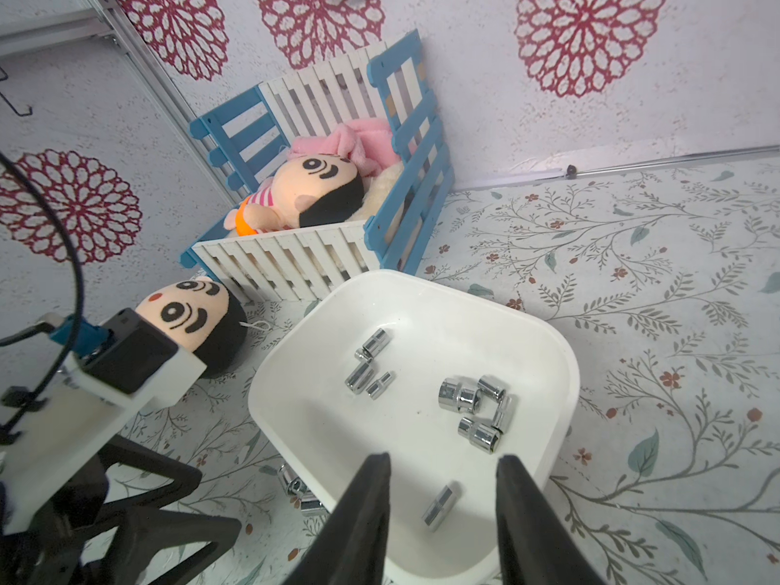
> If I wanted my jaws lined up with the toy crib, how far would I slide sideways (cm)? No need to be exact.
Left by 19 centimetres
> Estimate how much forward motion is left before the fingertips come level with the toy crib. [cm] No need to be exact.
About 32 centimetres
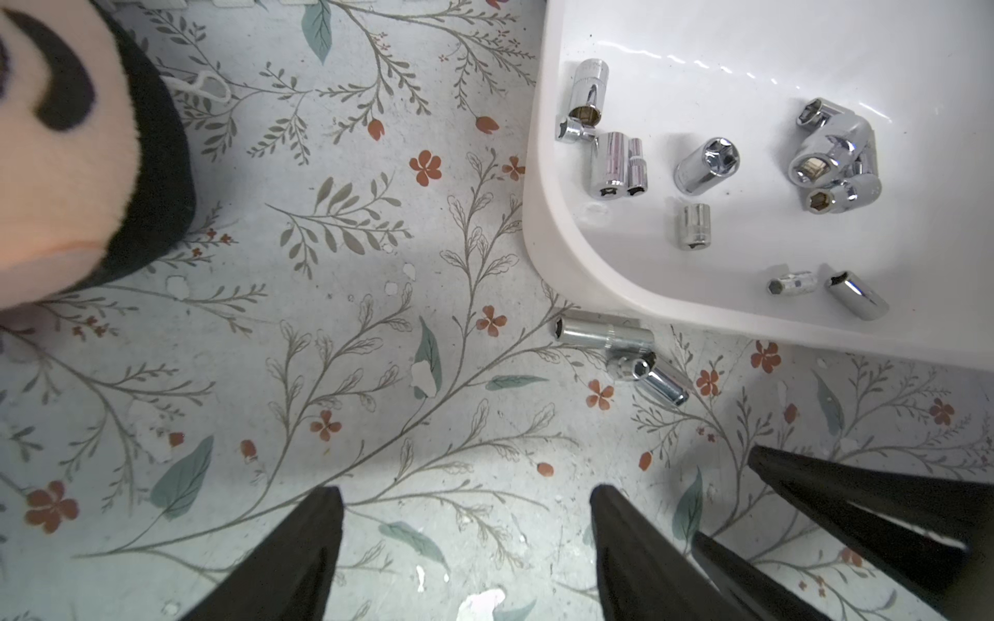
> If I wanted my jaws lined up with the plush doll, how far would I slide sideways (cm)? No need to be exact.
Left by 11 centimetres
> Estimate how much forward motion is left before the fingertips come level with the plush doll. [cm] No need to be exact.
About 4 centimetres
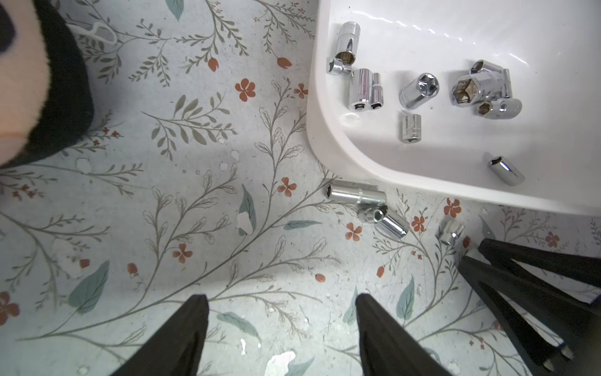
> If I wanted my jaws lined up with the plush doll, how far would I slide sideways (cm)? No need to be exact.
Left by 11 centimetres
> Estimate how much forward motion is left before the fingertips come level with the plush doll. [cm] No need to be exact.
About 4 centimetres
